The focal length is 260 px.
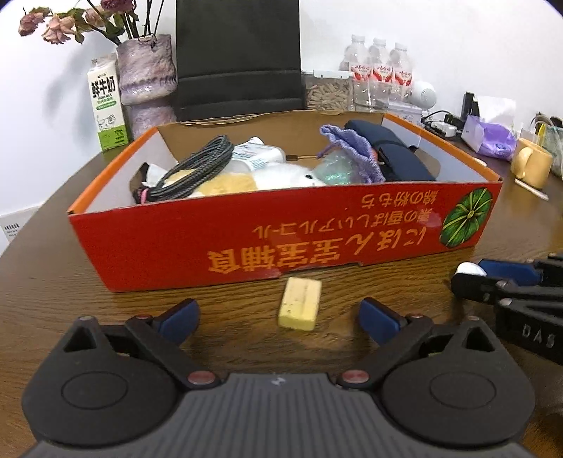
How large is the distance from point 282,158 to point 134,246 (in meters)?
0.185

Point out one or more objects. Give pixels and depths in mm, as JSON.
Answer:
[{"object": "yellow eraser", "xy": [300, 307], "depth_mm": 148}]

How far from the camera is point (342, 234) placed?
0.161 m

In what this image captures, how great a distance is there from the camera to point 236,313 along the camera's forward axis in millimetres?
159

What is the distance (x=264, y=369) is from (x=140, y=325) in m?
0.074

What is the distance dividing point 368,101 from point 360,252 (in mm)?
466

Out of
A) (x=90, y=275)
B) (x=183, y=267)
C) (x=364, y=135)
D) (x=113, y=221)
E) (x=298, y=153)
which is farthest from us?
(x=298, y=153)

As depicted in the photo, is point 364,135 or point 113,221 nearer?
point 113,221

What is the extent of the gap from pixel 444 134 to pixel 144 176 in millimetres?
653

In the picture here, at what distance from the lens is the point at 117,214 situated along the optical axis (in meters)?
0.127

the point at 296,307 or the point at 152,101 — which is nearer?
the point at 296,307

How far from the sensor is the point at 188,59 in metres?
0.417

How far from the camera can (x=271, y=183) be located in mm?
188

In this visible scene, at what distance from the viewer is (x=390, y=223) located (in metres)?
0.162

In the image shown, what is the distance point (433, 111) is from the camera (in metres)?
0.610

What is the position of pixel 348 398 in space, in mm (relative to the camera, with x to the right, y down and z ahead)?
(16, 37, 51)

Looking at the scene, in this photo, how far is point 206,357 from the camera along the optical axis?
13.4cm

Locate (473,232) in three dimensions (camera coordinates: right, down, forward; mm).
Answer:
(171, -3, 186)
